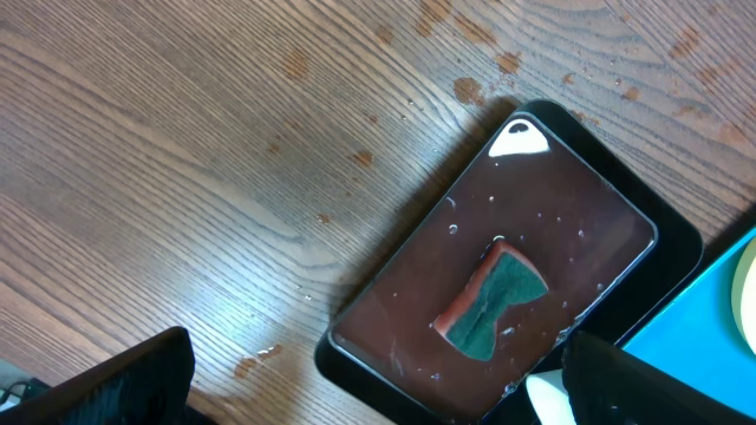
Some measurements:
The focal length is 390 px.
Input: How far must you still advance to be level with the black tray @ column 662, row 255?
Output: 19.4 cm.
Input: Is it a move to the right to line the TCP up with the black tray @ column 662, row 255? Write 1 for yes and 0 for no.
Output: 1
